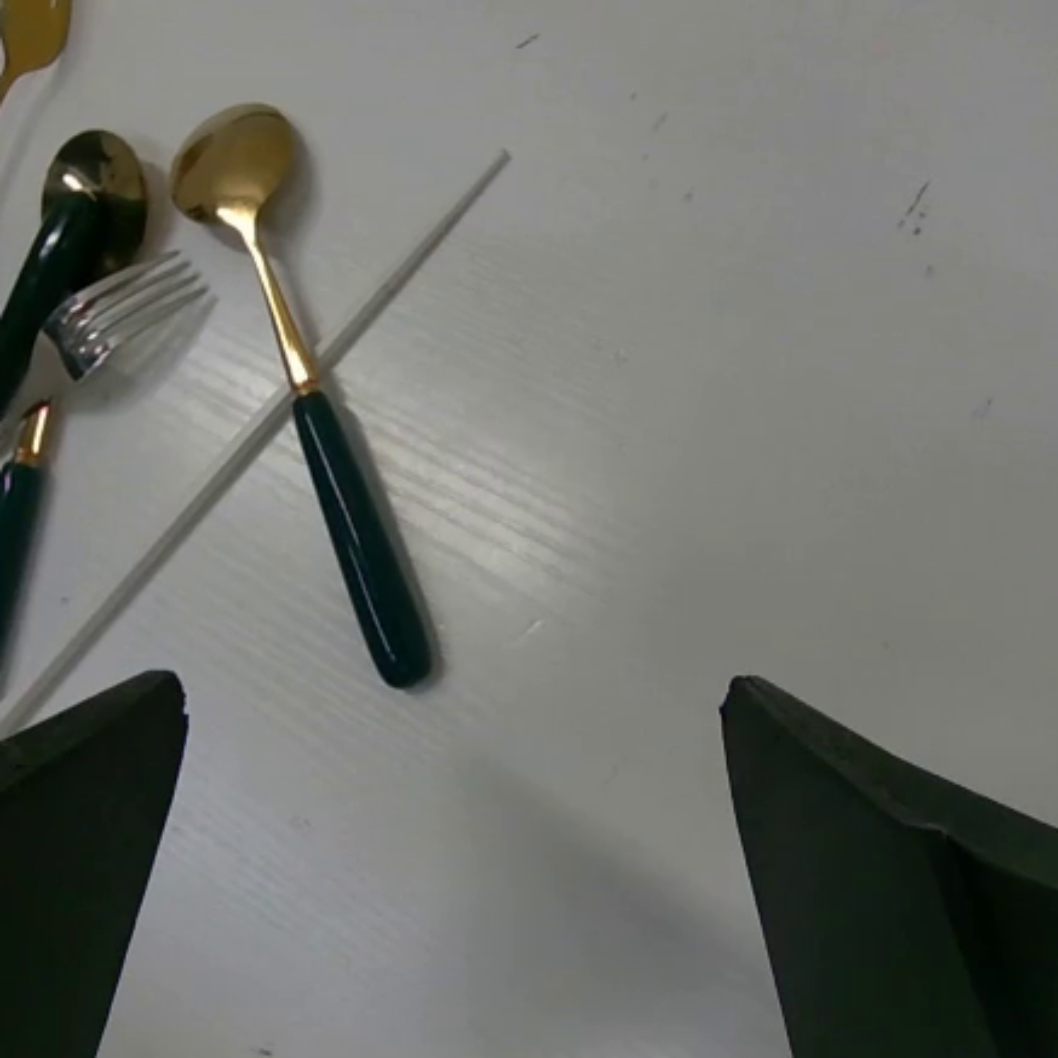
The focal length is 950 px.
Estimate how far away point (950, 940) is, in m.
0.08
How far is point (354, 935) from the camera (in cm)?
25.3
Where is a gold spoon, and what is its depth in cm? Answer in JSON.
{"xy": [236, 158], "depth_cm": 27.5}
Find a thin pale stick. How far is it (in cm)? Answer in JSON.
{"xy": [236, 453], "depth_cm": 27.4}
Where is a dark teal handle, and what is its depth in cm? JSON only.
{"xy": [364, 550], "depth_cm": 25.1}
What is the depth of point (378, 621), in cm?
24.9
